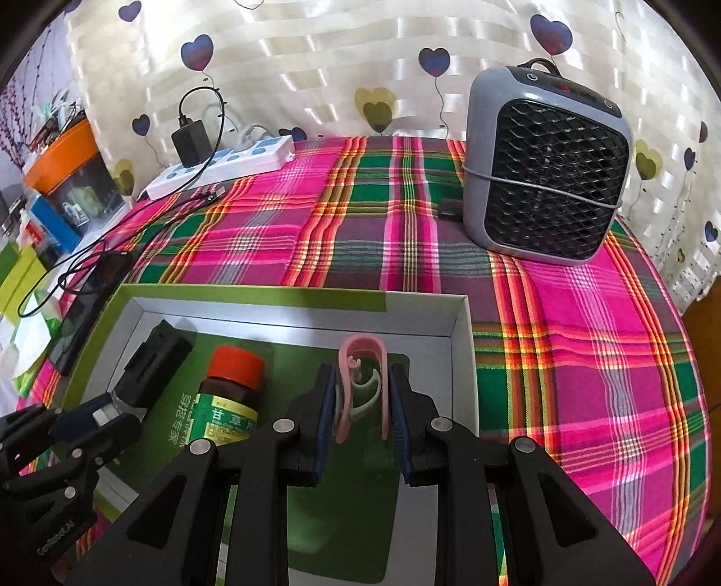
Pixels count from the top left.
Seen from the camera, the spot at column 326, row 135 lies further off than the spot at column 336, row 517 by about 27.3 cm.
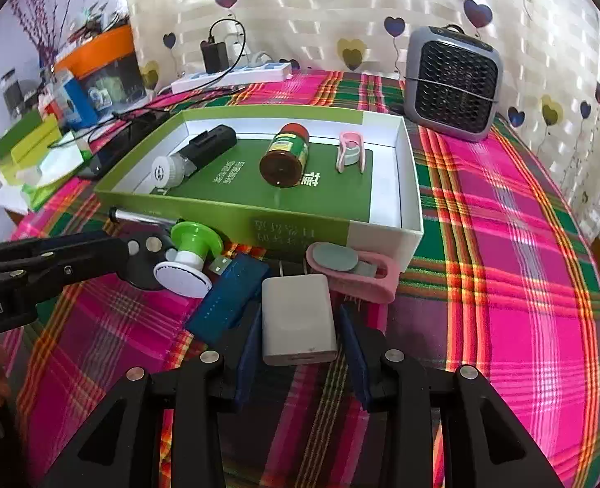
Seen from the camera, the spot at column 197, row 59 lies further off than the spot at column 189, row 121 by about 21.8 cm.
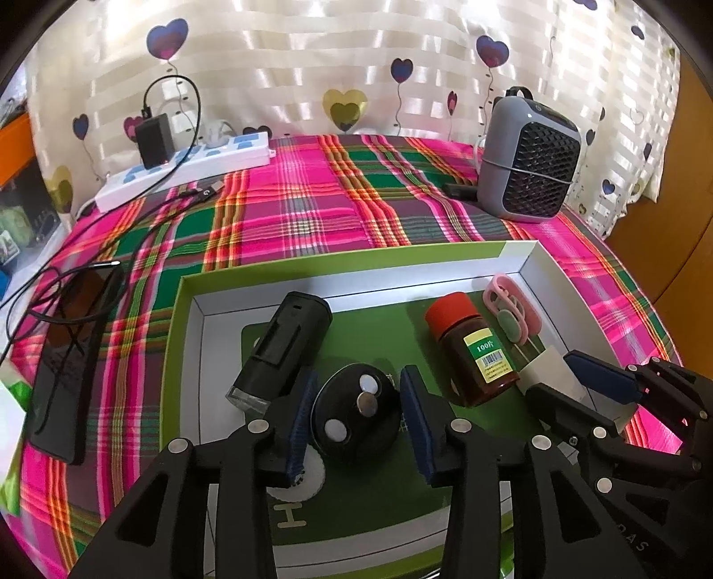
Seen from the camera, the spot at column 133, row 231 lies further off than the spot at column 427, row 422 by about 12.3 cm.
